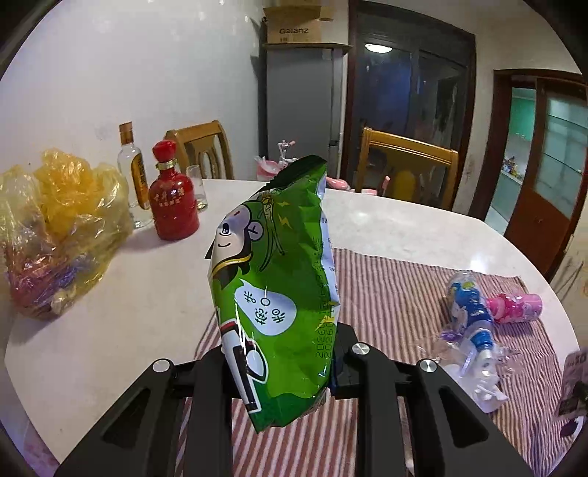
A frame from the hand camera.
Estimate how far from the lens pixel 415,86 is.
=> 1.78 m
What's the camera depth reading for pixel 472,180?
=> 2.06 m
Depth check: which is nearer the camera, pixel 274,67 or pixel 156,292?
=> pixel 156,292
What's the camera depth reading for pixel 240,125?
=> 1.34 m
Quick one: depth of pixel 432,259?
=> 0.39 m
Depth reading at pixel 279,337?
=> 0.07 m
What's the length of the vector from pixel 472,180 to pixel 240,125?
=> 2.67 m
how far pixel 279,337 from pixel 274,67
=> 1.88 m
